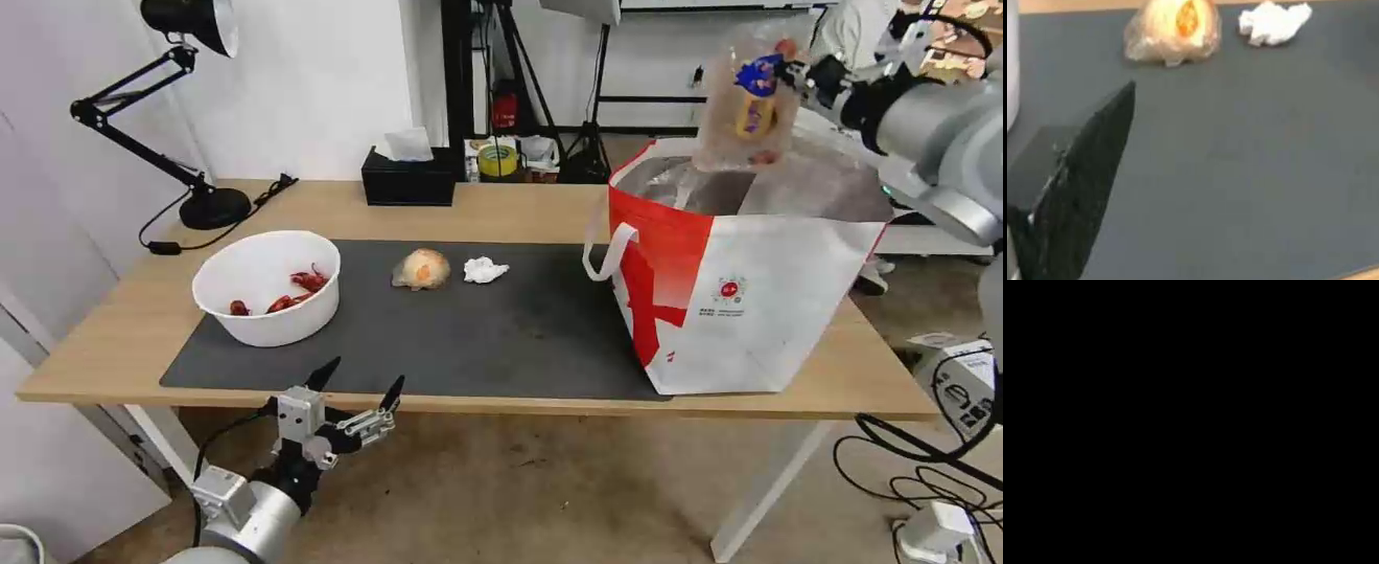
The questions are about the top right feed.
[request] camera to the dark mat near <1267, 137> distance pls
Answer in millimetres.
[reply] 308
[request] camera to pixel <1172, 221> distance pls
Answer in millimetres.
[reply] 248
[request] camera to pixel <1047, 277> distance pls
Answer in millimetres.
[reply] 90
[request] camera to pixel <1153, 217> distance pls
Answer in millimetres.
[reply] 251
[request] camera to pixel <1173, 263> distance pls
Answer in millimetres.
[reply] 225
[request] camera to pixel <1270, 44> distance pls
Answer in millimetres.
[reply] 433
